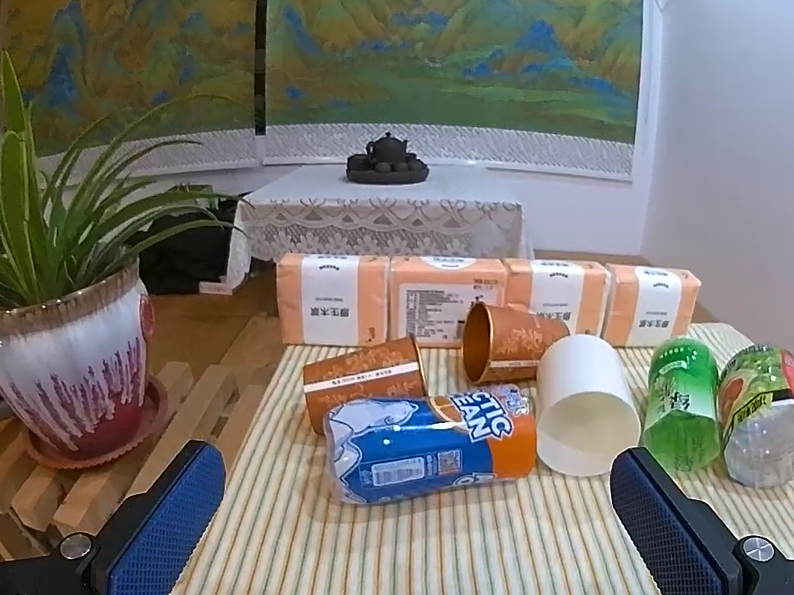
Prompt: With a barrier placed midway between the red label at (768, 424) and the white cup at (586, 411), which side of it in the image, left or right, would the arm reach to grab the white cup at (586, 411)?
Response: Left.

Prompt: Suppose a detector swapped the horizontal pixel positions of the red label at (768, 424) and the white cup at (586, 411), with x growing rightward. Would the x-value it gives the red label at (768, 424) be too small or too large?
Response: Too small.

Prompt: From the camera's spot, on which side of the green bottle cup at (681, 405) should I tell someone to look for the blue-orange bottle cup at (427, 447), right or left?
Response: Left.

